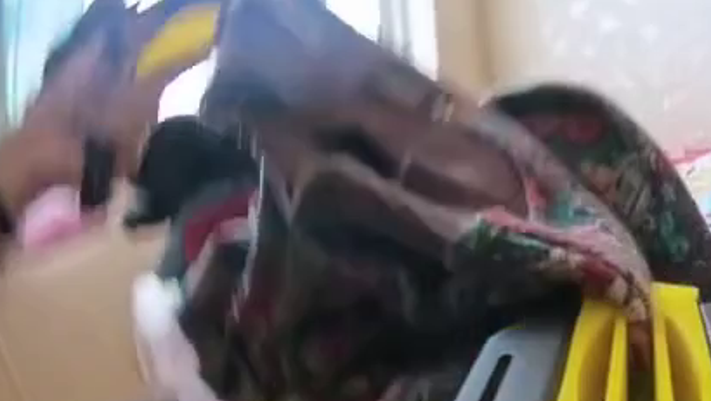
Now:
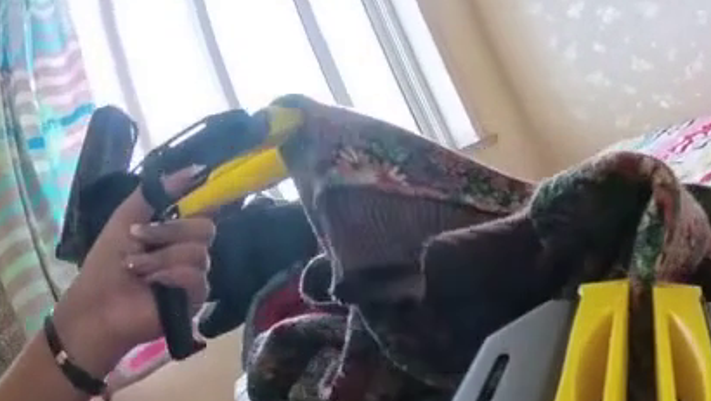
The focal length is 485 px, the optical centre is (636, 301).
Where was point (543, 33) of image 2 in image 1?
[538, 18]
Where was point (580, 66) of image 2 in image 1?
[563, 62]
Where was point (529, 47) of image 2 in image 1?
[520, 27]
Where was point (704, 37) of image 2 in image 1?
[693, 74]
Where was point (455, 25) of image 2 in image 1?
out of view
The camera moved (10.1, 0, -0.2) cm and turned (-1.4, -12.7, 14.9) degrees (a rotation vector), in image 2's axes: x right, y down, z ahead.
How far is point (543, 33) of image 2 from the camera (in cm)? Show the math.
In image 1: (538, 18)
Lens distortion: too large to triangulate
Depth by eye: about 202.2 cm
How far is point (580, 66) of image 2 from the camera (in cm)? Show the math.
In image 1: (563, 62)
Lens distortion: too large to triangulate
Depth by eye: about 203.4 cm
